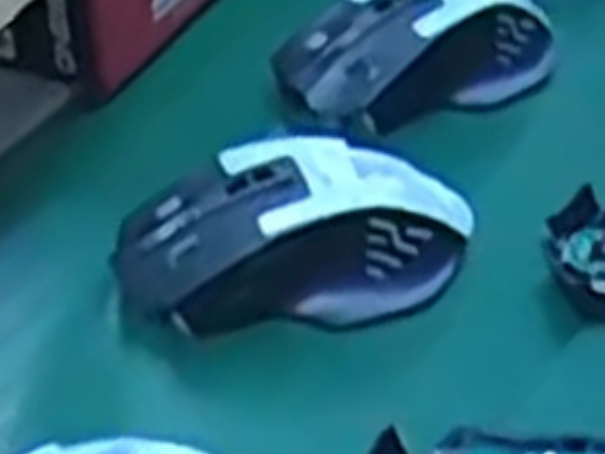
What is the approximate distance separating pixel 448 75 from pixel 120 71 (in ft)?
0.40

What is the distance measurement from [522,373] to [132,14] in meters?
0.22

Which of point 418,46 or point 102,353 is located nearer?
point 102,353

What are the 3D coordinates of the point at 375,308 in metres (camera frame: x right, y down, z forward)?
(0.023, 0.026, 0.549)

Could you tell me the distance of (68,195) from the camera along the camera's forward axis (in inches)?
24.51

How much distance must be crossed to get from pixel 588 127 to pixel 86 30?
0.19 m

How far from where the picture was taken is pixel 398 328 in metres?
0.55

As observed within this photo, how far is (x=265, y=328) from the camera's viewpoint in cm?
54.2

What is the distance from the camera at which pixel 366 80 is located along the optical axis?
24.66 inches

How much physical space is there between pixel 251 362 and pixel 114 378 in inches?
1.66

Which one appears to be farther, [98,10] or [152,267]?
[98,10]

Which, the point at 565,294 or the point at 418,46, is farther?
the point at 418,46

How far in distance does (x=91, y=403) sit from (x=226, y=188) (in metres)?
0.08

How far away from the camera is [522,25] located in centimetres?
65.0

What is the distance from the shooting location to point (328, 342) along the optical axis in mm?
543

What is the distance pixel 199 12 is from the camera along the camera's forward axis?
0.70 meters

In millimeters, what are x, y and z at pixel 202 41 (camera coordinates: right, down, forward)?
(-39, -73, 682)

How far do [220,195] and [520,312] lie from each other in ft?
0.34

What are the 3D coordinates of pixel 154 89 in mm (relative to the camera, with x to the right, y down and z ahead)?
(-55, -52, 656)

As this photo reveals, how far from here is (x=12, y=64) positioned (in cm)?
66.5

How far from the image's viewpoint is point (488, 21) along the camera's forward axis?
2.101ft
